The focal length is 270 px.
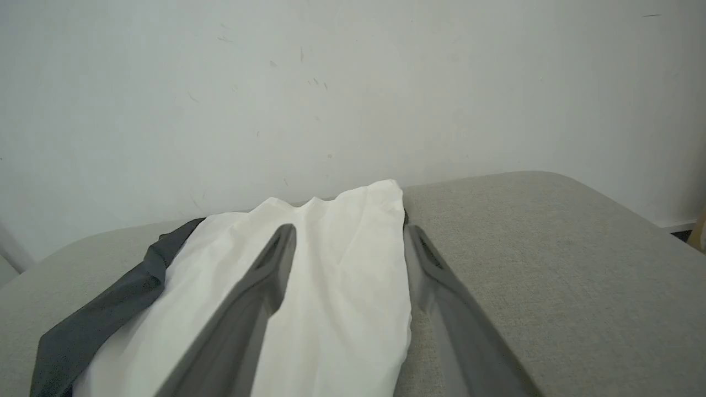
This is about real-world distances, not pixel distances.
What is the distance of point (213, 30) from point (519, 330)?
68.4 centimetres

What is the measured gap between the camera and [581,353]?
0.195 metres

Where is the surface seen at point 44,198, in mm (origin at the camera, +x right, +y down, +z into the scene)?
(-908, 3, 763)

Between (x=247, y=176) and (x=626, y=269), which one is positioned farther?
(x=247, y=176)

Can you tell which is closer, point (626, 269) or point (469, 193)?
point (626, 269)

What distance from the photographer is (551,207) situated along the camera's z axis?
14.59 inches

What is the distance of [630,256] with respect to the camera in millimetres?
268

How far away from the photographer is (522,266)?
0.276m

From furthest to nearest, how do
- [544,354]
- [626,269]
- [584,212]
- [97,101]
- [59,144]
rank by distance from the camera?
[59,144], [97,101], [584,212], [626,269], [544,354]

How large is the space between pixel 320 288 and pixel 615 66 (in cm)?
70.9

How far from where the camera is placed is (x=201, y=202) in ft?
2.404

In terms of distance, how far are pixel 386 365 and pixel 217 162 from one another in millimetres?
635

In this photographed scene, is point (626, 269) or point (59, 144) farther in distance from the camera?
point (59, 144)

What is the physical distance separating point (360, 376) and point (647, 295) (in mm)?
261

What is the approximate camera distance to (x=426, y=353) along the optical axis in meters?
0.216

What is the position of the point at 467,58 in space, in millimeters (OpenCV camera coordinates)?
(231, -276, 530)

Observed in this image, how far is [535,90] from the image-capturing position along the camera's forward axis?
549 millimetres

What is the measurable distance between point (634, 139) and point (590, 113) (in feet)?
0.447

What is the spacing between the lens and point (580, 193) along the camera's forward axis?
40.8 cm

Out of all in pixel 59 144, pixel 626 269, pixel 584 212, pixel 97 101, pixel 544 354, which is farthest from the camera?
pixel 59 144

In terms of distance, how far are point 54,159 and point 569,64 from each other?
1.261 m

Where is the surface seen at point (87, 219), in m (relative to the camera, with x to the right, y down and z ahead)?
(-0.792, 0.065, 0.791)

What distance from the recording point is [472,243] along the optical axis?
317mm
